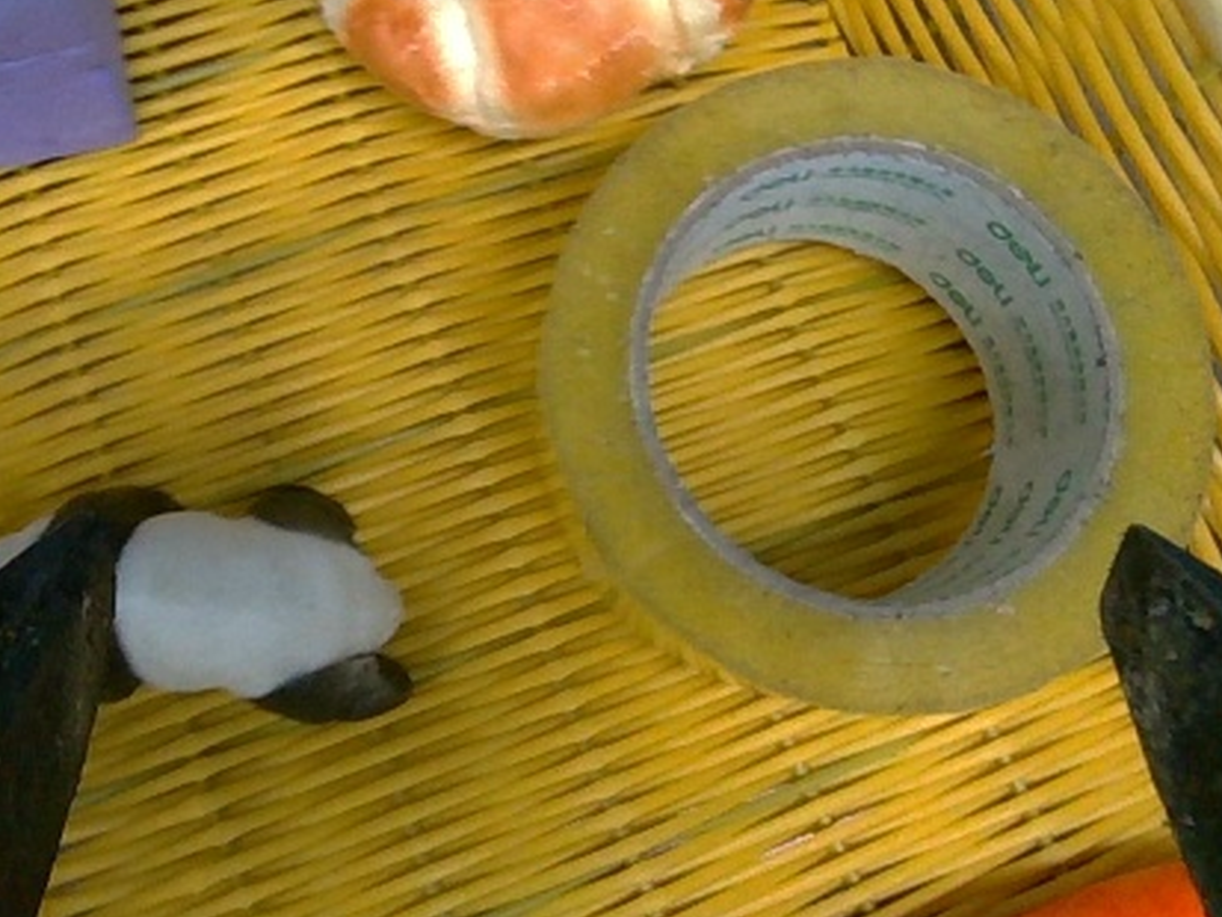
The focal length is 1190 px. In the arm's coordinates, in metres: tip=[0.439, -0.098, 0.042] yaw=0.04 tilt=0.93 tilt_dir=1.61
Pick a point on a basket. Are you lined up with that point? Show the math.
Basket: at (596, 841)
Spot straight below the gripper: (523, 721)
Error right in the picture ≈ 0.013 m
Error up in the picture ≈ -0.021 m
Picture right, in the arm's axes = (cos(yaw), sin(yaw)) = (cos(0.04), sin(0.04)) = (0.999, 0.040)
Picture up, in the arm's axes = (-sin(yaw), cos(yaw)) = (-0.040, 0.999)
Move = error right * picture right + error up * picture up = 0.013 * (0.999, 0.040) + (-0.021) * (-0.040, 0.999) = (0.014, -0.020) m
Goal = tip + move = (0.439, -0.098) + (0.014, -0.020) = (0.453, -0.118) m
Distance to move = sqrt(0.014^2 + (-0.020)^2) = 0.024 m
Lined up (within 0.02 m)? 0.024 >= 0.02, so no
